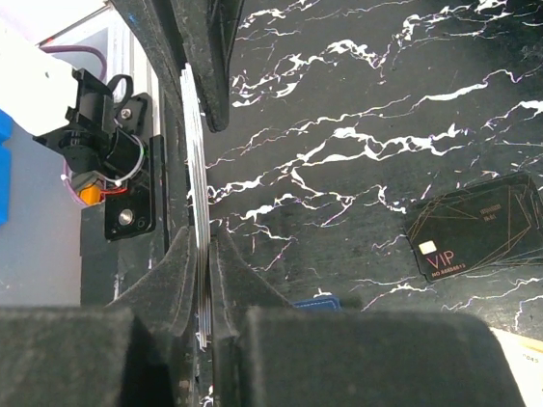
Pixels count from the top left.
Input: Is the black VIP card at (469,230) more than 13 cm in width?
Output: No
